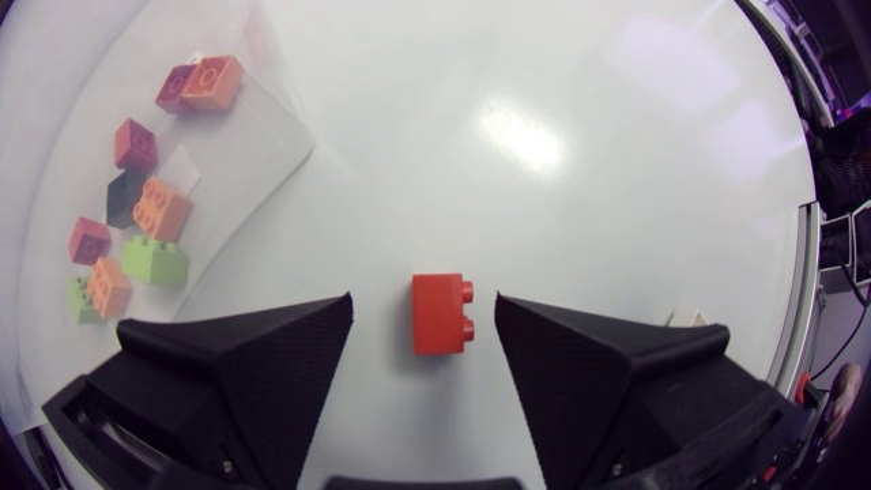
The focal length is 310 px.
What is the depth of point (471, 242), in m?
0.15
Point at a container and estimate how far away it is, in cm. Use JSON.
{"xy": [259, 123], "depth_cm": 16.1}
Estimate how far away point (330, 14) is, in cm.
18.0
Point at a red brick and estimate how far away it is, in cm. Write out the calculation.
Position in the image: (441, 316)
Endpoints: (411, 314), (464, 313)
Size in the image = √((464 - 411)² + (314 - 313)²) = 53 px
True size ≈ 2.0 cm
Distance from the camera = focal length × true size / size in the image = 310 × 2.0 / 53 = 11.7 cm
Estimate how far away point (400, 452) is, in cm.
12.9
